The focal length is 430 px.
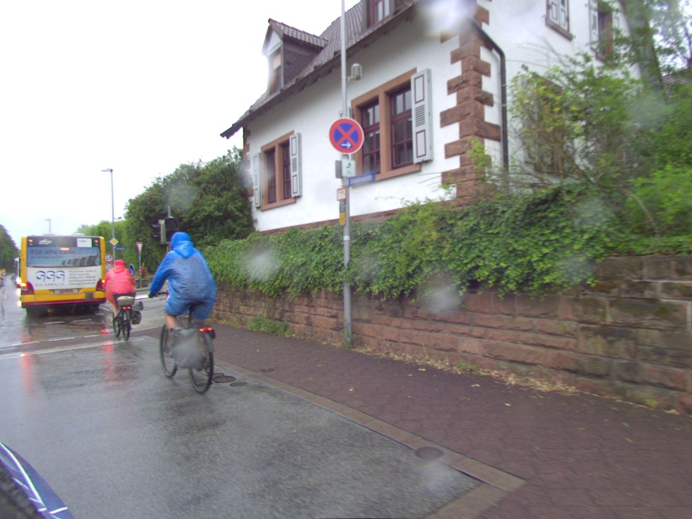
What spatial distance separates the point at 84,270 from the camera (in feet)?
51.2

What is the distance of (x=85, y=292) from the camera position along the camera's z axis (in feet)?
51.0

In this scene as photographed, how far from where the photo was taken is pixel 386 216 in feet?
31.7

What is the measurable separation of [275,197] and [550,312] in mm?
11485

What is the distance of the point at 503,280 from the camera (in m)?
4.95

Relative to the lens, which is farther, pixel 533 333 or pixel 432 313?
pixel 432 313

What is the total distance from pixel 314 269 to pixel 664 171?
223 inches

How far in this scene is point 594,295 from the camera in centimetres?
431

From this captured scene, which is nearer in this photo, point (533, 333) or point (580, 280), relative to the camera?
point (580, 280)

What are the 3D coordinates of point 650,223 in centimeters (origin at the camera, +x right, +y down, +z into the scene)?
(372, -43, 510)

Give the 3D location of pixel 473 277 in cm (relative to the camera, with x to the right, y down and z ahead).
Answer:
(159, 22, 530)

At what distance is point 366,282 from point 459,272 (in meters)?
1.79

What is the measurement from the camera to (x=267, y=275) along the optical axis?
9.66 meters

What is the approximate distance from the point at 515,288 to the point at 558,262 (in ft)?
1.83

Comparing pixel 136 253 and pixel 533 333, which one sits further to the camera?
pixel 136 253

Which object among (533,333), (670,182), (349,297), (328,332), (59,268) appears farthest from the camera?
(59,268)

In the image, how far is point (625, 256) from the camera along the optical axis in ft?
13.9

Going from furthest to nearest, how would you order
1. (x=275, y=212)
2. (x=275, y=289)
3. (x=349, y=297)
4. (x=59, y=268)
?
(x=59, y=268), (x=275, y=212), (x=275, y=289), (x=349, y=297)

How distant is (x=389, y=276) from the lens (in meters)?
6.35

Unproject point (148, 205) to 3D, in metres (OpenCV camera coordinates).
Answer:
(-6.40, -1.71, 14.37)

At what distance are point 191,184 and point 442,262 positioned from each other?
12002 mm

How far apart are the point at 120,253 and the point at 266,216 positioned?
28.9m

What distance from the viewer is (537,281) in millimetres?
4685
